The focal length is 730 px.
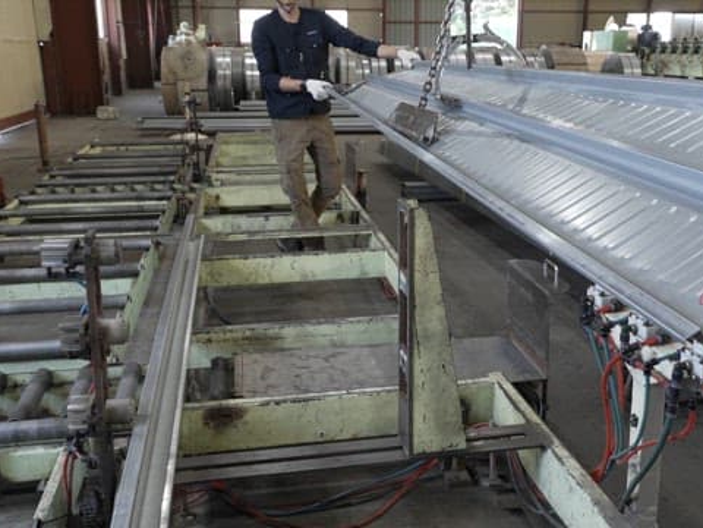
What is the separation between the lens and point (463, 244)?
171 inches

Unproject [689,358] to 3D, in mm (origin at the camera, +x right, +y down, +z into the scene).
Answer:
(565, 158, 1208)

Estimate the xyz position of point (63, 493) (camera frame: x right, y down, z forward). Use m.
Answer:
(-0.56, 0.45, 1.45)

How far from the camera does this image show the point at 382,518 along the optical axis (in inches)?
74.7

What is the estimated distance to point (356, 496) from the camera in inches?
77.6

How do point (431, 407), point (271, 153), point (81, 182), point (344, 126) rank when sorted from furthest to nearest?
point (344, 126)
point (271, 153)
point (81, 182)
point (431, 407)

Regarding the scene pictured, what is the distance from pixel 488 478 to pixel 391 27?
18529 mm

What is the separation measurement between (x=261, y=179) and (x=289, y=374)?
97.4 inches

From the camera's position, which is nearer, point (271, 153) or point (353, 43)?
point (353, 43)

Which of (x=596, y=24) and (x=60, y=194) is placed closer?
(x=60, y=194)

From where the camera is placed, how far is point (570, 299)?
3.37 m

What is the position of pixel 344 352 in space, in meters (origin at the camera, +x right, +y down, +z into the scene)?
(-0.02, 0.27, 2.24)

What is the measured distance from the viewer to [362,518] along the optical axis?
1.90 metres

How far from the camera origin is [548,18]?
62.9ft

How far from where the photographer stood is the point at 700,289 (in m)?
1.15

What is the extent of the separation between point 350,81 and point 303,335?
7295 millimetres

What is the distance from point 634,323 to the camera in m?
1.34

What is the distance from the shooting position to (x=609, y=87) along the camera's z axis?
2.60 m

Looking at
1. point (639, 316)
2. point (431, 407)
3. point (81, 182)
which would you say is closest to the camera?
point (639, 316)

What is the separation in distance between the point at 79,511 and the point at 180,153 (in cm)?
441

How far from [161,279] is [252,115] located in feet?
18.0

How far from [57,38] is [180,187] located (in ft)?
26.5
